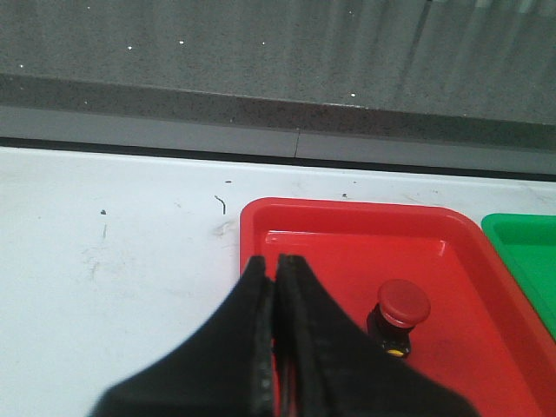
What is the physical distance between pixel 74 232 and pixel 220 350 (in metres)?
0.408

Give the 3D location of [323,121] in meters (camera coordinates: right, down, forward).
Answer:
(0.057, -0.086, 0.537)

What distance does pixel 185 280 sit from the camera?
1.311 ft

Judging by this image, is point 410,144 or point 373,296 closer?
point 373,296

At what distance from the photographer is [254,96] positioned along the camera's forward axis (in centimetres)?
51.3

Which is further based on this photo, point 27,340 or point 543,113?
point 543,113

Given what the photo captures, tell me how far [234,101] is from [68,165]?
0.702ft

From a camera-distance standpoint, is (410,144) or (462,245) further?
(410,144)

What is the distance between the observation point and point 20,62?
50.0cm

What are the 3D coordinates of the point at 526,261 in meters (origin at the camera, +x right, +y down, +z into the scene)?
(0.278, 0.080, 0.481)

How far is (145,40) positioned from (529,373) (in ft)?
1.955

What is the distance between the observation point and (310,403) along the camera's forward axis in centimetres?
7.1

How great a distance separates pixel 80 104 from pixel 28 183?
0.352 feet

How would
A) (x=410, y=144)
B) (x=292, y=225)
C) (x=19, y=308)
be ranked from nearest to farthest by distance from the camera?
(x=19, y=308) → (x=292, y=225) → (x=410, y=144)

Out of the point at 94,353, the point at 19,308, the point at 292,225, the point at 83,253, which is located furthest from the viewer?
the point at 292,225

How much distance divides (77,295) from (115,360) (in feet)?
0.248

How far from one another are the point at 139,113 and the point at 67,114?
0.280ft

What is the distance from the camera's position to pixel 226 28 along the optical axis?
0.701m

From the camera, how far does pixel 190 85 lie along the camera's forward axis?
0.512 metres

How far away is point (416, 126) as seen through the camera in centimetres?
55.1

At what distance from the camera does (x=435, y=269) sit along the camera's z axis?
0.453 metres

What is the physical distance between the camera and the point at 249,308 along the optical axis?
0.295 feet

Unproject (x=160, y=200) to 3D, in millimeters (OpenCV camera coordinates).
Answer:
(-135, 13, 487)
